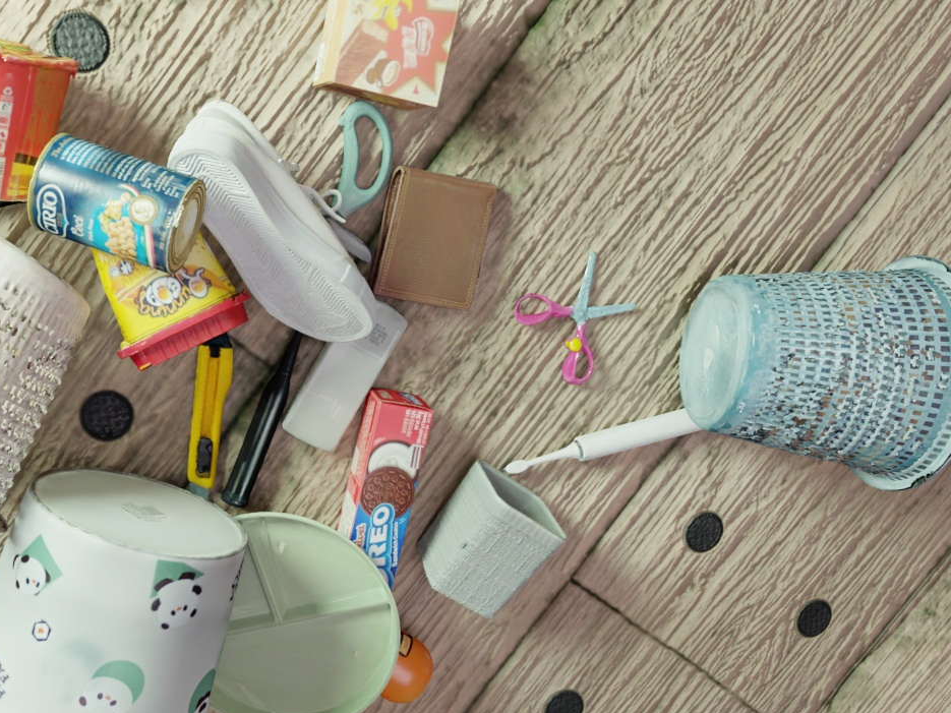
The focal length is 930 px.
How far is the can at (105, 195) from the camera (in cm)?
69.3
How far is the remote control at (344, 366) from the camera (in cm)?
87.4
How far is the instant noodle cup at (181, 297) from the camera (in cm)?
77.8
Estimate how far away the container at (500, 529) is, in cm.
90.9
